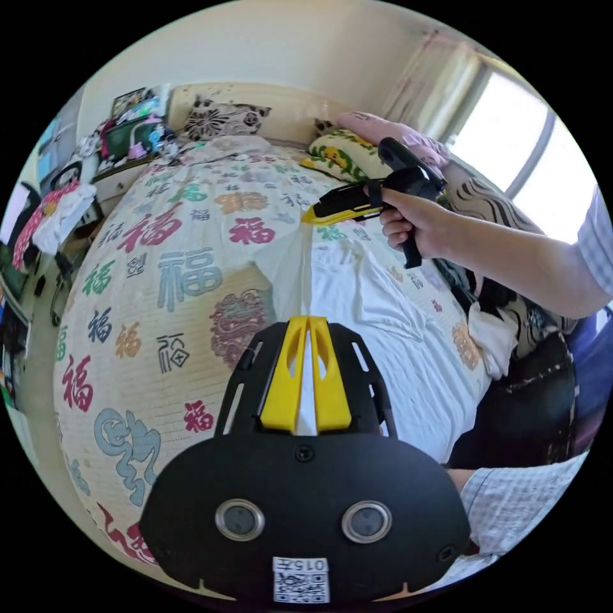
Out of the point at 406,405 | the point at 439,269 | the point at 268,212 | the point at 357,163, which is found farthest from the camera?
the point at 357,163

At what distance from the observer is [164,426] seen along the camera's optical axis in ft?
0.52

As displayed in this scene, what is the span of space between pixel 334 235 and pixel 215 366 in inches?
15.98

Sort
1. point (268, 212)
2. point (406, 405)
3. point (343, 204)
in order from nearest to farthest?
point (343, 204) → point (406, 405) → point (268, 212)

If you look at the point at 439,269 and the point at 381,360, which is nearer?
the point at 381,360

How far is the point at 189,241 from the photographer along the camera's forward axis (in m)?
0.32

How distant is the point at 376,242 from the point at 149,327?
1.908 ft

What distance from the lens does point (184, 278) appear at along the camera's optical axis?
0.27 m

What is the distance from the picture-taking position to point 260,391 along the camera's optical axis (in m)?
0.07

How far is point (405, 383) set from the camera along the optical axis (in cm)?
28.0

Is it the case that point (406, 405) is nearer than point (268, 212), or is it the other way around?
point (406, 405)

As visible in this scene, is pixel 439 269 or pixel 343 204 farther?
pixel 439 269

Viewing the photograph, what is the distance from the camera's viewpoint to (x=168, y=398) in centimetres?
17.8

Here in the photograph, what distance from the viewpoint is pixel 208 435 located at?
0.566ft

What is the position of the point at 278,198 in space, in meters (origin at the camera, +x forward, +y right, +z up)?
(0.493, -0.095, 0.361)

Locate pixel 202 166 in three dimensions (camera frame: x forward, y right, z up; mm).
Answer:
(557, -474, 655)

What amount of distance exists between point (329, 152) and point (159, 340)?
113.5cm

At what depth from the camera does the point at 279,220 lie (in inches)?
16.76

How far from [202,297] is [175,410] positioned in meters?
0.18

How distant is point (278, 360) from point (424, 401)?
0.33 m

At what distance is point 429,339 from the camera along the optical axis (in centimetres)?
34.7

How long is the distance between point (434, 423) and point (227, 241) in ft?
1.83

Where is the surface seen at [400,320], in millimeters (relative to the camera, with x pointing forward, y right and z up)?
(352, 196, -16)
